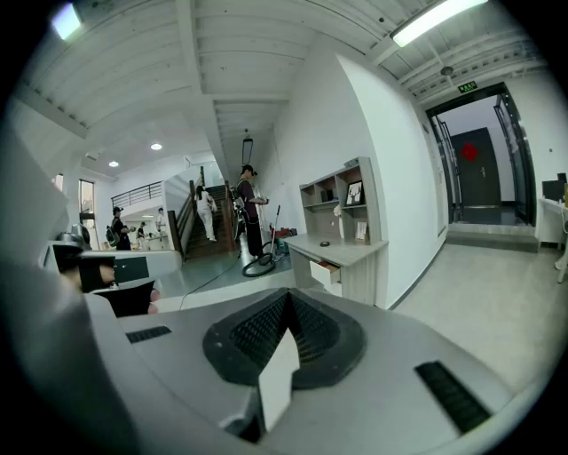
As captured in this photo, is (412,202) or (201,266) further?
(201,266)

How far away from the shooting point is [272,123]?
2380 millimetres

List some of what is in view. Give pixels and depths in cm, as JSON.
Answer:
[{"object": "desk", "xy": [342, 253], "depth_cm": 80.0}]

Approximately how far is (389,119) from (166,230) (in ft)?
14.456

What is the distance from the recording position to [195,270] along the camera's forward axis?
2.131 metres

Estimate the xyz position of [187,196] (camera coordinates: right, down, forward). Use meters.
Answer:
(-3.548, -0.953, 4.060)

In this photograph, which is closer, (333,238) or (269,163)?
(333,238)

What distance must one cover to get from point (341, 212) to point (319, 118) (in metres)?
1.005

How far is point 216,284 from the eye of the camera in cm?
152.2

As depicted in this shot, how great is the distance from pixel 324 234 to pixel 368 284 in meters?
0.702

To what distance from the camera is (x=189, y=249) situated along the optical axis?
3242 mm

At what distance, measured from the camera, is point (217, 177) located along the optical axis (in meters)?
5.154

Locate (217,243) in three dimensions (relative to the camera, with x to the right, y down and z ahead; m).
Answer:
(-1.894, 0.525, 3.369)

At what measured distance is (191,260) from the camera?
9.292ft

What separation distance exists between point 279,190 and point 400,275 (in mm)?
2571

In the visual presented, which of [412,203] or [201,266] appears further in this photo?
[201,266]

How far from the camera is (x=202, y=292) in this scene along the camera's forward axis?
4.409 ft

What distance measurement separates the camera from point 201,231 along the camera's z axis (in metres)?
3.753
